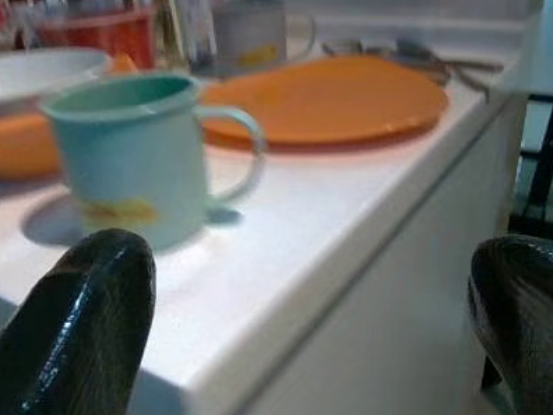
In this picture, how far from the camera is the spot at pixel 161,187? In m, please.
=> 0.303 metres
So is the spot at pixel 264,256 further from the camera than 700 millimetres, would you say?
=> No
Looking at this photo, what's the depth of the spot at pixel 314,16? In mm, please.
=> 750 millimetres
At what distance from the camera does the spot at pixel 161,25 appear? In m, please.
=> 0.675 metres
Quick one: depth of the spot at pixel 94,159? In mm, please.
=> 281 millimetres
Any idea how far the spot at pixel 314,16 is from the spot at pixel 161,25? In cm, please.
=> 20.5 centimetres
